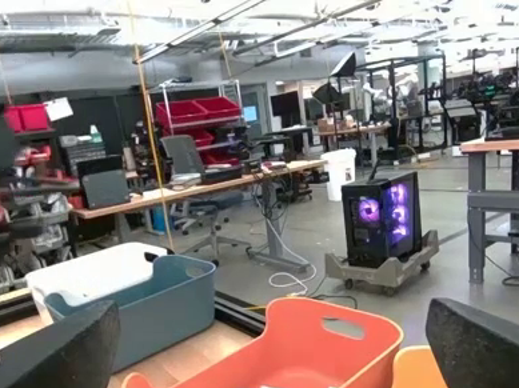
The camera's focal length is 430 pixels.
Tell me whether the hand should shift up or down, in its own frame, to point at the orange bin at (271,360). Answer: down
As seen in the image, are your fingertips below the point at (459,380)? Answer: no
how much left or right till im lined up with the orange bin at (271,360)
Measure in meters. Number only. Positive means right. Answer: +0.032
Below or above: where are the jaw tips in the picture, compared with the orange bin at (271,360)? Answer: above
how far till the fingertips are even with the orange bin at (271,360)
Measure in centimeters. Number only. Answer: 27.5
